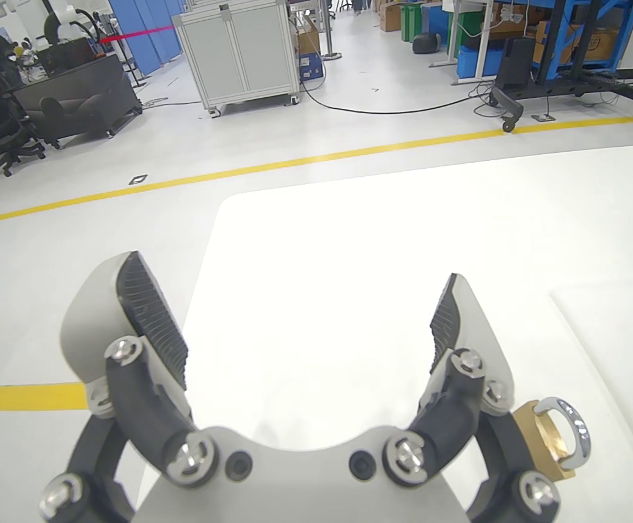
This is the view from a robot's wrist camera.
- How far away does the point at x=30, y=134 sit from the point where this was shot? A rough figure will do.
- Looking through the camera, the point at x=30, y=134 is about 3.0m away.
- What distance separates the point at x=379, y=423 from the camera? A rough figure will do.
- The depth of the point at x=379, y=423 is 0.2m.
- camera distance: the point at x=577, y=222 less than the point at x=18, y=140?
- Yes
- Say the depth of the point at x=340, y=236. A rough figure will do.
- In camera coordinates, the point at x=340, y=236 has a depth of 0.4m.
- Find the distance between the point at x=142, y=3 and the camera. A rough figure will do.
- In camera coordinates, the point at x=142, y=3 has a depth of 5.3m.
